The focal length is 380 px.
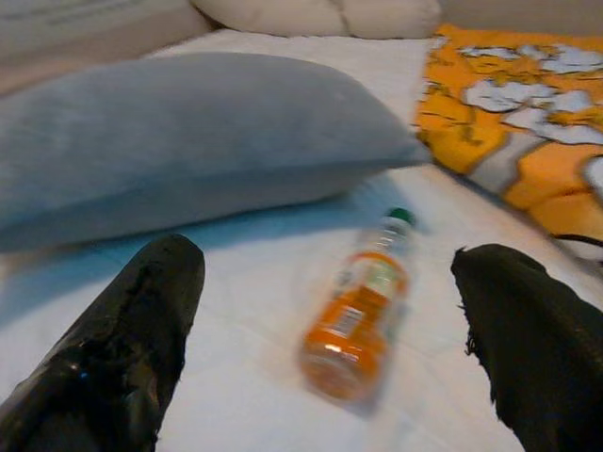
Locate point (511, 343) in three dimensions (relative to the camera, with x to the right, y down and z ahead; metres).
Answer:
(0.043, 0.024, 0.078)

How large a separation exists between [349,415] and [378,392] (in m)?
0.026

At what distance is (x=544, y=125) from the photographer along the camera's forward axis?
20.68 inches

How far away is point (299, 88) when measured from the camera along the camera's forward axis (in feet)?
1.167

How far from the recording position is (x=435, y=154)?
1.543ft

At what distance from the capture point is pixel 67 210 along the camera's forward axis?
30.4cm

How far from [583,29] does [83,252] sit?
3.937ft

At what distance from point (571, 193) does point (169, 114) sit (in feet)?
1.144

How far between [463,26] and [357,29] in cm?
29.3

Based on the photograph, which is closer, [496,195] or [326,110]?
[326,110]

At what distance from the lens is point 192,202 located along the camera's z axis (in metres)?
0.345

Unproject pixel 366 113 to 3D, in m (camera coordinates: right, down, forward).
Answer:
(0.062, -0.102, 0.358)

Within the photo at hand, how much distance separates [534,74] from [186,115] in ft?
2.311

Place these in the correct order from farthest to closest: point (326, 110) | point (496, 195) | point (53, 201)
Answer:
point (496, 195), point (326, 110), point (53, 201)

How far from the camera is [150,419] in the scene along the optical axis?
0.216 feet

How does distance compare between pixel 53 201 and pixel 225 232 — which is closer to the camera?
pixel 53 201

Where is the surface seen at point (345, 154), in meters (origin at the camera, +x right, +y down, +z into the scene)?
(0.039, -0.060, 0.337)

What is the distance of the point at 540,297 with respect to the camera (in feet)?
0.235

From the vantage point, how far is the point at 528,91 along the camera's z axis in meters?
0.648

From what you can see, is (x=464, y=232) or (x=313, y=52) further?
(x=313, y=52)

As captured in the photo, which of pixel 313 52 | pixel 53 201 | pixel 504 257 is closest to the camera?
pixel 504 257

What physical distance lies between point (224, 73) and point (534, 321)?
0.342m

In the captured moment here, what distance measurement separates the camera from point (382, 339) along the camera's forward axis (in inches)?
10.37
